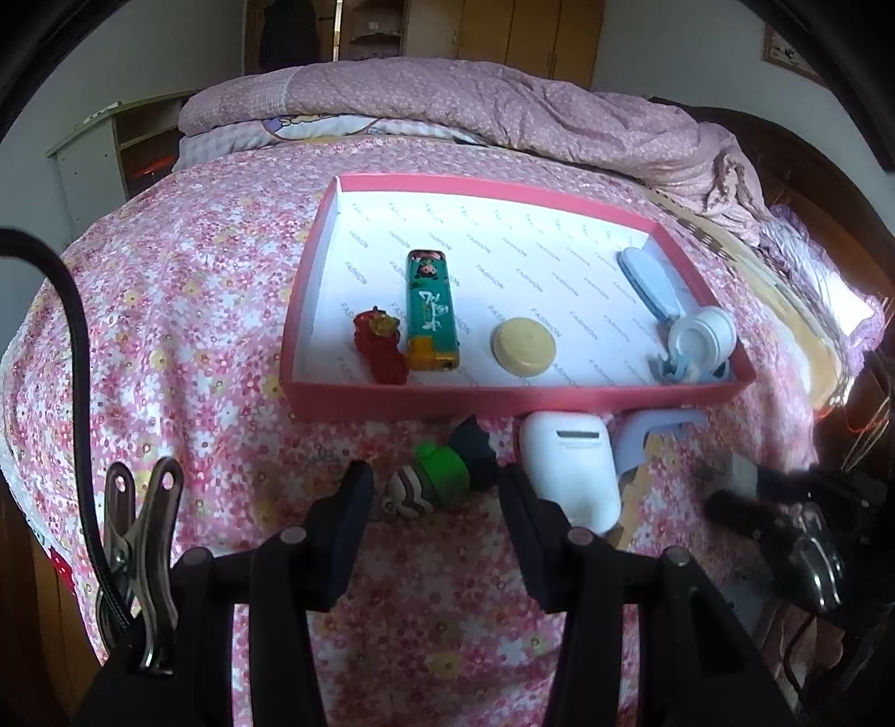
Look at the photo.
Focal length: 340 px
Q: If the photo were mistakenly rotated 180 degrees and then flipped left-to-right, which side of centre would the white jar be on, left or right?
A: right
Q: Which direction, right or left, is a sideways-moving arm going if it passes over the white jar before the red figurine?
A: left
Q: Drawing a vertical divider line midway between the red figurine and the yellow disc, which side of it is the red figurine on, left or right?
A: left
